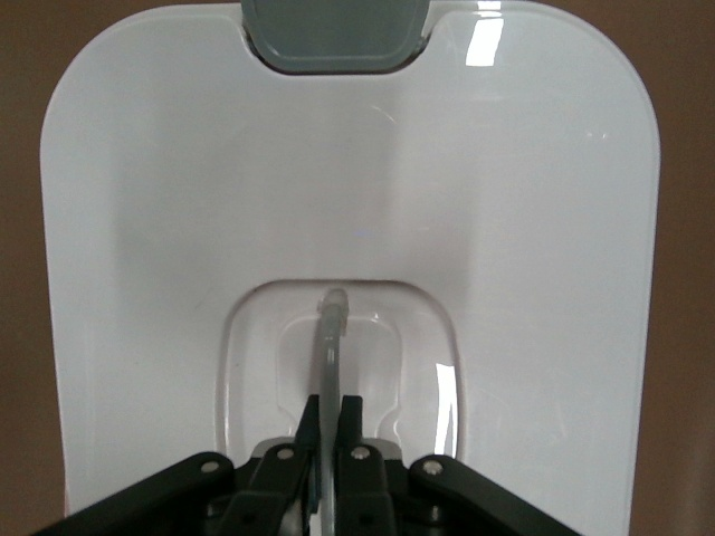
Quick one: depth of the surface at (x=389, y=370)?
approx. 6.3 inches
Say how far the surface at (x=389, y=370) is from the surface at (x=554, y=255).
approx. 2.8 inches
The surface at (x=554, y=255) is further than the surface at (x=345, y=498) by how much?
approx. 2.4 inches
Any idea how far the surface at (x=364, y=385) is from the surface at (x=345, y=498)?
approx. 2.8 inches
Now find how far the surface at (x=234, y=51) is from the surface at (x=547, y=285).
approx. 5.4 inches
